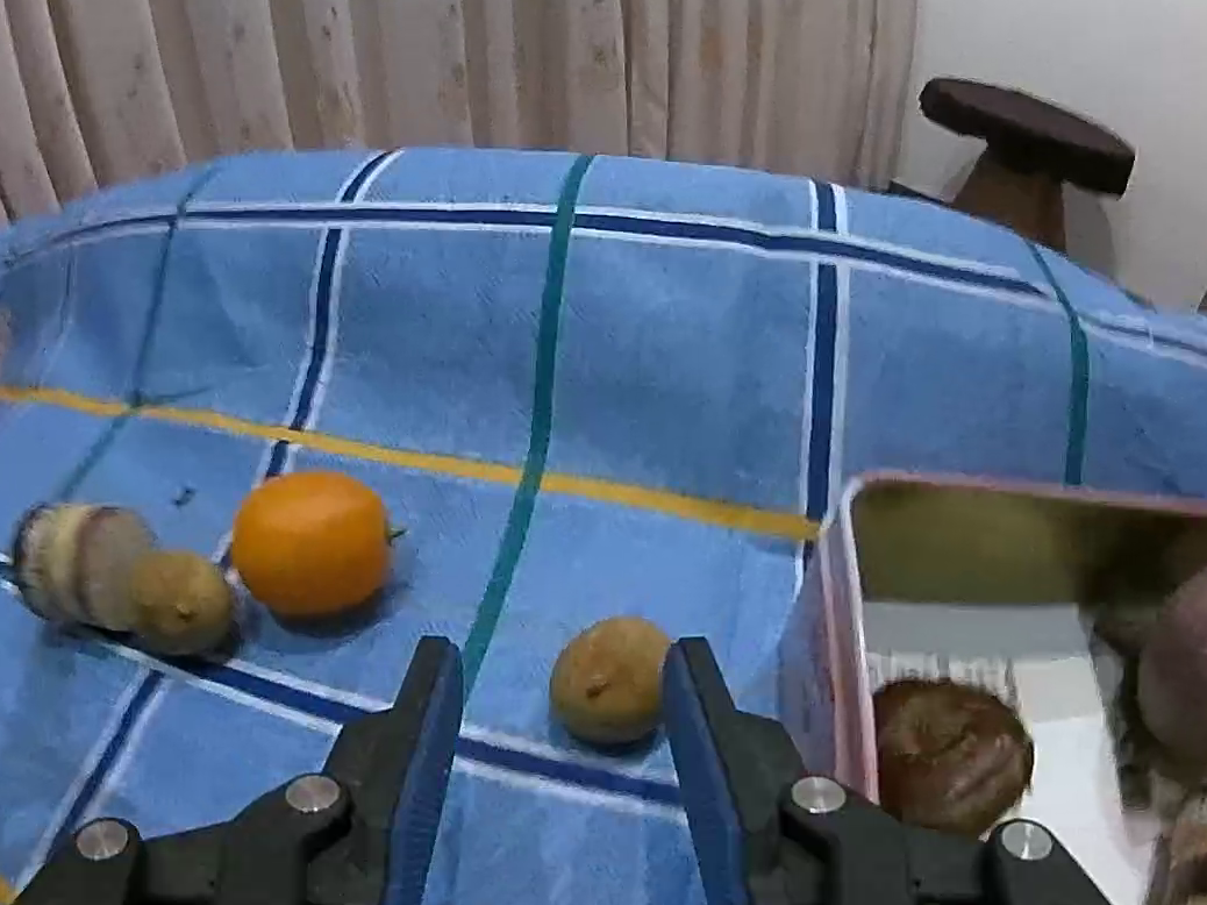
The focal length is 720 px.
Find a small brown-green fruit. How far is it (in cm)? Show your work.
Position in the image: (604, 688)
Edge pixels: (598, 744), (616, 618)
Span in the image = √((616 − 598)² + (744 − 618)²) = 127 px
Actual span ≈ 2.6 cm
Depth = focal length × actual span / span in the image = 720 × 2.6 / 127 = 14.7 cm
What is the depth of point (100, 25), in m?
0.59
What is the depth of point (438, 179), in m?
0.22
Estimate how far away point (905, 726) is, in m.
0.12
